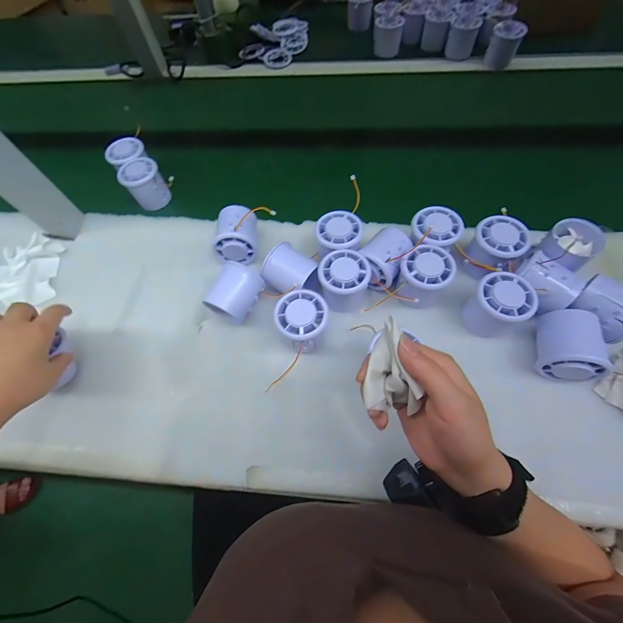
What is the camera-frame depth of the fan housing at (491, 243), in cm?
35.9
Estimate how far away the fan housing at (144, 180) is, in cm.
46.9
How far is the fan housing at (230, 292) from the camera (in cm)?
35.9
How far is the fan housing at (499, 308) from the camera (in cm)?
33.5
